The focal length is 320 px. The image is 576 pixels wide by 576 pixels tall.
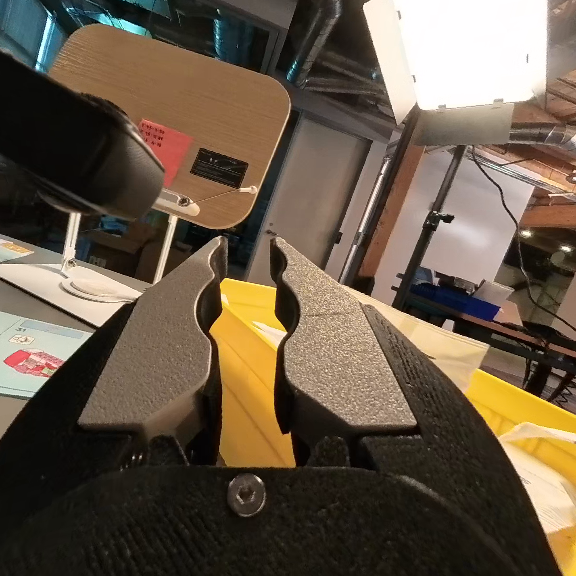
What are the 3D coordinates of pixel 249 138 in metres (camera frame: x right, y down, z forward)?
(-0.054, -0.205, 0.429)

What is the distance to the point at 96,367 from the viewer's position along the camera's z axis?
0.237 feet

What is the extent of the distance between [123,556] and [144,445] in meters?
0.020

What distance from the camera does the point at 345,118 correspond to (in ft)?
12.818

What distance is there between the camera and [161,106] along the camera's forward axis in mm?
421

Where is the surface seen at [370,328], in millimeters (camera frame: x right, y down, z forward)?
(21, 10, 90)

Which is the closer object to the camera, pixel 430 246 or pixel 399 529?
pixel 399 529

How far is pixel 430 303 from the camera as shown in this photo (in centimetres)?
217.7

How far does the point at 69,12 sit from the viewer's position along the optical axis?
364.4 cm

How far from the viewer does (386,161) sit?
4391 mm

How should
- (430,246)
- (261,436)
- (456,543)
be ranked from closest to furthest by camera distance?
(456,543)
(261,436)
(430,246)

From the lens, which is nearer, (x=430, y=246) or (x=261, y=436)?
(x=261, y=436)

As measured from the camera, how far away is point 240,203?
0.415 metres

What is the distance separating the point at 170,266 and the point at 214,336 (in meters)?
2.744

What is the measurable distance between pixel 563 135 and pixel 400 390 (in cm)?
455.2

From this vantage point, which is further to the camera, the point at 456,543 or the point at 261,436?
the point at 261,436

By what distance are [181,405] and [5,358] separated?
266mm

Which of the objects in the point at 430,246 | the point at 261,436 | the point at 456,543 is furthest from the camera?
the point at 430,246

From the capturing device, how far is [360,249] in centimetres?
302.9

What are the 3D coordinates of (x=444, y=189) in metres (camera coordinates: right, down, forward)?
(0.318, -0.207, 0.704)

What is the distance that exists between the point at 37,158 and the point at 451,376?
26.5cm

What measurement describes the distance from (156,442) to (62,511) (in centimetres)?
1.7

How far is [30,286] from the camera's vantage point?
0.368 meters
